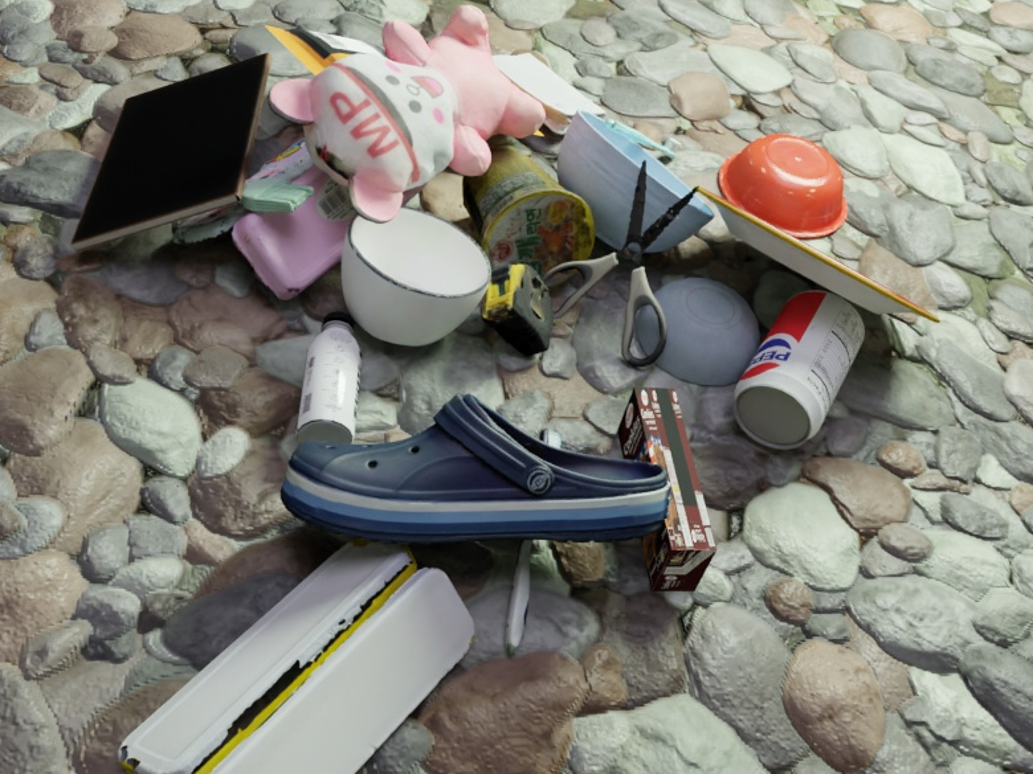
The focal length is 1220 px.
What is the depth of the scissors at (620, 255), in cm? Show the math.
Opposite edges: (648, 176), (554, 318)
Actual size across the view ≈ 13.6 cm
Apparent size = √((648 - 554)² + (318 - 176)²) = 170 px
Depth = focal length · actual size / apparent size = 1220 · 13.6 / 170 = 97.6 cm
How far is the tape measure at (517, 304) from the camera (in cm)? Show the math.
Opposite edges: (524, 263), (524, 356)
Actual size across the view ≈ 7.3 cm
Apparent size = 356 - 263 = 93 px
Depth = focal length · actual size / apparent size = 1220 · 7.3 / 93 = 95.8 cm
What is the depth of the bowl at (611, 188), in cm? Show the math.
Opposite edges: (570, 120), (703, 226)
Actual size across the view ≈ 14.7 cm
Apparent size = √((703 - 570)² + (226 - 120)²) = 170 px
Depth = focal length · actual size / apparent size = 1220 · 14.7 / 170 = 105.5 cm
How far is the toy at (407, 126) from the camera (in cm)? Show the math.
Opposite edges: (314, 163), (495, 61)
Actual size across the view ≈ 16.7 cm
Apparent size = √((495 - 314)² + (163 - 61)²) = 208 px
Depth = focal length · actual size / apparent size = 1220 · 16.7 / 208 = 98.0 cm
